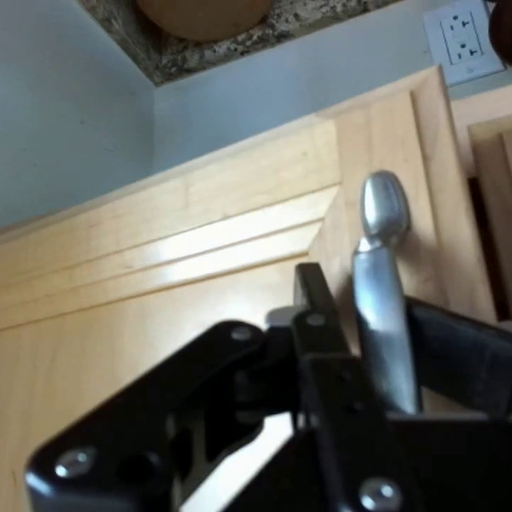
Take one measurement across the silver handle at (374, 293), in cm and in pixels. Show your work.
Real size: about 1.4 cm
Edge pixels: (353, 295), (403, 292)
Size in the image = sqrt((403 - 353)^2 + (295 - 292)^2) = 50 px
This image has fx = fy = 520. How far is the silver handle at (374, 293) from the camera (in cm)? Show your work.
Depth = focal length * real size / size in the image = 520 * 1.4 / 50 = 14.6 cm
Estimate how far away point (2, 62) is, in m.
0.50
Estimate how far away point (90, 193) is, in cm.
58.9
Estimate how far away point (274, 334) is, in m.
0.13
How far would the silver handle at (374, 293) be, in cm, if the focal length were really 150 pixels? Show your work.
Depth = focal length * real size / size in the image = 150 * 1.4 / 50 = 4.2 cm
